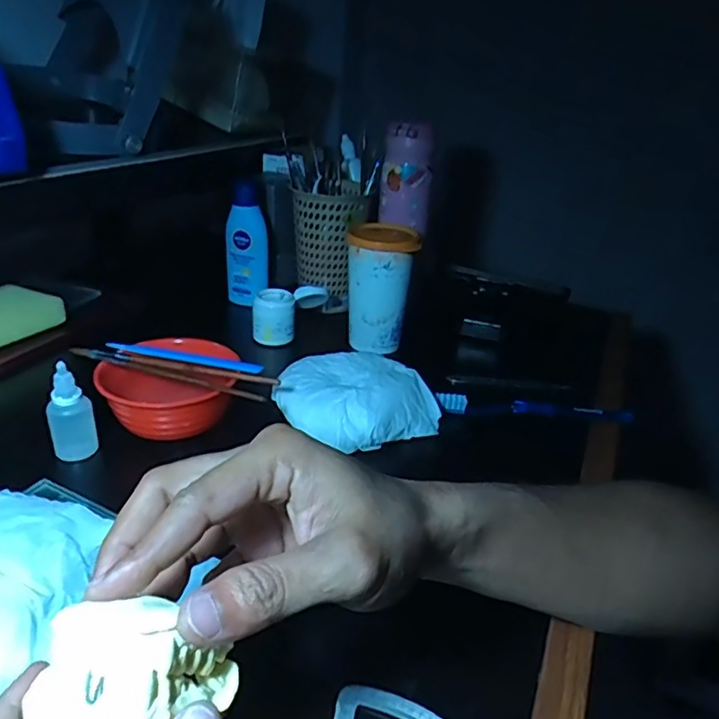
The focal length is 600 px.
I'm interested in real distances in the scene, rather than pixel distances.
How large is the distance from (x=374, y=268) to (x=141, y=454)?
273 mm

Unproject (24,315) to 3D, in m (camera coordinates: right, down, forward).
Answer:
(-0.330, -0.043, 0.588)

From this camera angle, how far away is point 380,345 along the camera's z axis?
0.628 metres

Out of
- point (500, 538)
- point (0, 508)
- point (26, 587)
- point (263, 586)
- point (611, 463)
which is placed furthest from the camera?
point (611, 463)

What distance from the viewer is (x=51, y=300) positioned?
606 millimetres

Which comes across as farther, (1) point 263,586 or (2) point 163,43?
(2) point 163,43

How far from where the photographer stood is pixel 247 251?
27.44 inches

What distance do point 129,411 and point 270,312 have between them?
0.709 ft

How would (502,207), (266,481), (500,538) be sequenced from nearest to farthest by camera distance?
(266,481) → (500,538) → (502,207)

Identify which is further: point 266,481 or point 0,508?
point 0,508

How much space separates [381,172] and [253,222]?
15.8 cm

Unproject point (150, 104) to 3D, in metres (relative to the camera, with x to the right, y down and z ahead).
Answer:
(-0.204, -0.249, 0.582)

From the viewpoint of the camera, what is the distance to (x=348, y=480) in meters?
0.246

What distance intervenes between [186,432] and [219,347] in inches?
3.19

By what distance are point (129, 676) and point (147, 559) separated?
3.8 centimetres

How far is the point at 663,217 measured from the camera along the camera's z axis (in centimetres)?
97.9

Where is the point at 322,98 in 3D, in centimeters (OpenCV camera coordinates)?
(-6.8, -47.2, 108.0)

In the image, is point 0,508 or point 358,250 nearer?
point 0,508

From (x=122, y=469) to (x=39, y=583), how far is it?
0.164m

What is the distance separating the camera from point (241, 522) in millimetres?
270

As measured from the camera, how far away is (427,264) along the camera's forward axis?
761mm

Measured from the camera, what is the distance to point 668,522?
324 millimetres

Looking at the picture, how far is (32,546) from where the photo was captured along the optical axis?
342 mm
